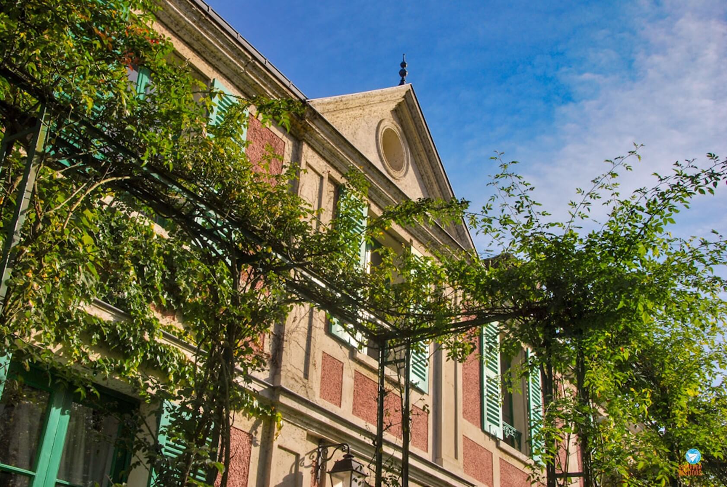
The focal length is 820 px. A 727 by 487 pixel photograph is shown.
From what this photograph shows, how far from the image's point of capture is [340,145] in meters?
10.5

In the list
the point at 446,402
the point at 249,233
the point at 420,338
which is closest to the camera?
the point at 249,233

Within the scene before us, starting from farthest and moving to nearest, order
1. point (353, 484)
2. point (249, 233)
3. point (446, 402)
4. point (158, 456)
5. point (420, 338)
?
point (446, 402) → point (353, 484) → point (420, 338) → point (249, 233) → point (158, 456)

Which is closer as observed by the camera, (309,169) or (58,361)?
(58,361)

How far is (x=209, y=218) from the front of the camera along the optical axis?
5.86 meters

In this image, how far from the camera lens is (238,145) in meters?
6.72

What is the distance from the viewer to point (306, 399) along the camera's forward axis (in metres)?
8.65

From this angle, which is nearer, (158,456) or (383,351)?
(158,456)

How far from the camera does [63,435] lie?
6.52m

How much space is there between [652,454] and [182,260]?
5094 millimetres

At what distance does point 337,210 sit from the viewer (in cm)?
760

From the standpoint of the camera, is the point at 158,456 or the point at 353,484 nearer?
the point at 158,456

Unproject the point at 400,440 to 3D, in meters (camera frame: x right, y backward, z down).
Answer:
(0.46, -9.98, 2.41)

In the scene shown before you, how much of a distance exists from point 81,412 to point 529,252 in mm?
3914

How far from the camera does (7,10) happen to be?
15.5 feet

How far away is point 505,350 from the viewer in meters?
6.75

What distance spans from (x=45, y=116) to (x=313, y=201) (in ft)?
17.7

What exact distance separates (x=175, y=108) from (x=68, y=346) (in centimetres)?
218

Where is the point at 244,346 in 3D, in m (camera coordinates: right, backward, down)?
(-0.87, -5.96, 0.75)

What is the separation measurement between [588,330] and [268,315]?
2.39 metres

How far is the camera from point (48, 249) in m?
4.75

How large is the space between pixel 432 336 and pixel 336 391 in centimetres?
257

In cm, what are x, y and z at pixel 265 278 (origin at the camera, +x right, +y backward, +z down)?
(-75, -627, 27)
